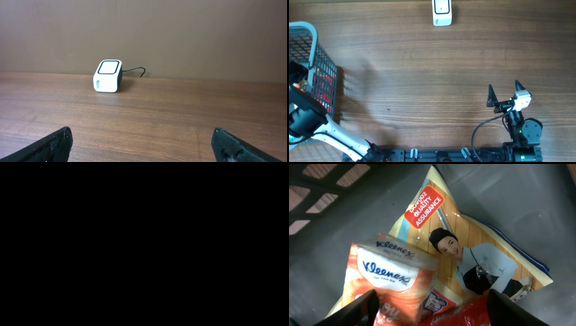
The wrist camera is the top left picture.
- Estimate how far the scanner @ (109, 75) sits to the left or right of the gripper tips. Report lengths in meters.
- For the scanner @ (109, 75): 0.119 m to the left.
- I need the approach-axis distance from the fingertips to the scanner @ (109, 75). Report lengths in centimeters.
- About 40.2 cm along the axis.
